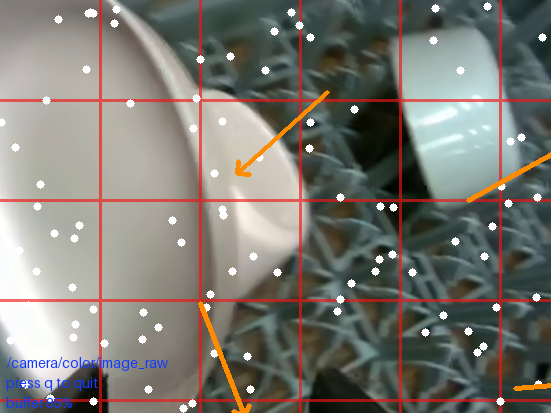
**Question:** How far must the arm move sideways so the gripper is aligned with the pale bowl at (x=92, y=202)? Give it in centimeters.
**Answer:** left by 4.7 centimeters

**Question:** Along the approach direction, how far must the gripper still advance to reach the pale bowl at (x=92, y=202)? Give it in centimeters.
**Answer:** roughly 10.8 centimeters

